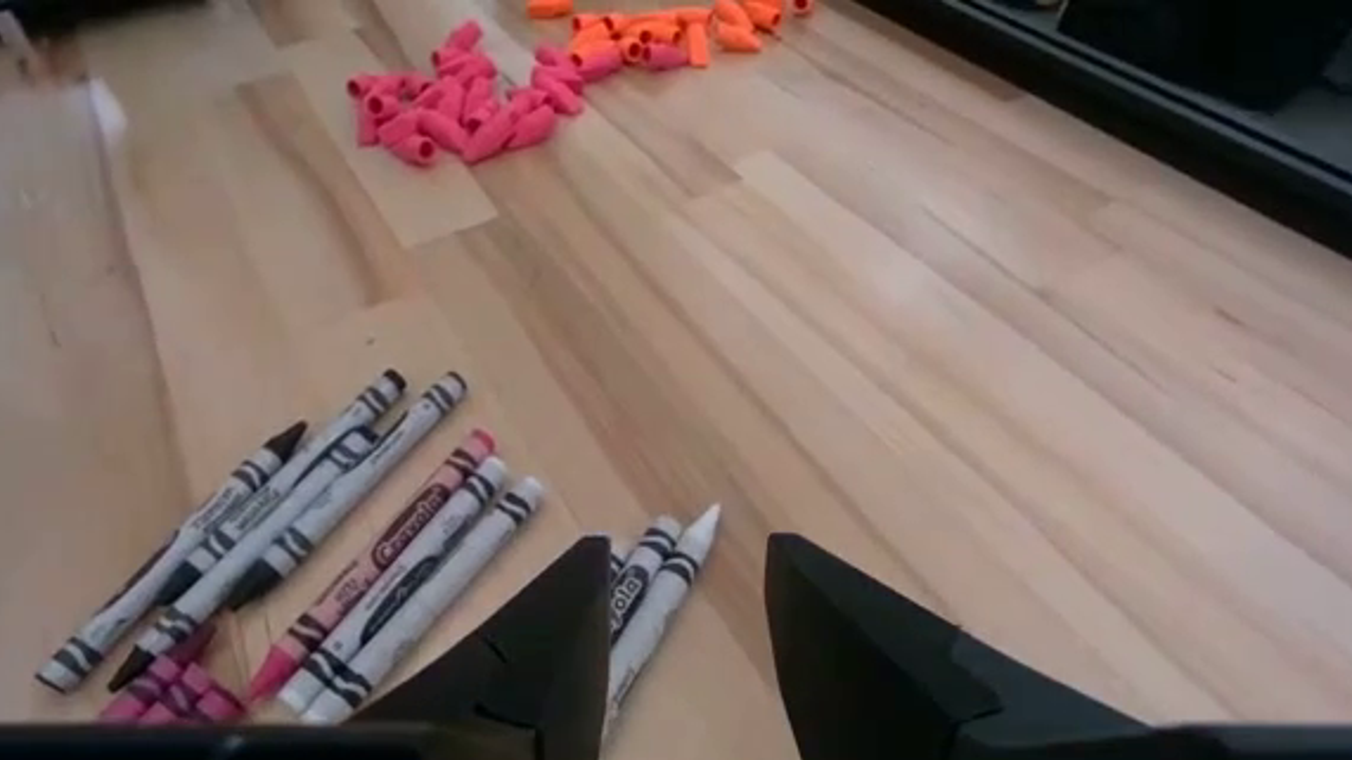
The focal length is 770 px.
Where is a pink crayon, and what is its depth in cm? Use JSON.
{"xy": [323, 616], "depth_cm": 19.1}
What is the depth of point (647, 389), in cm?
24.4
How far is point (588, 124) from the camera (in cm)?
34.9
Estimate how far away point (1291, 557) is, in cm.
20.0
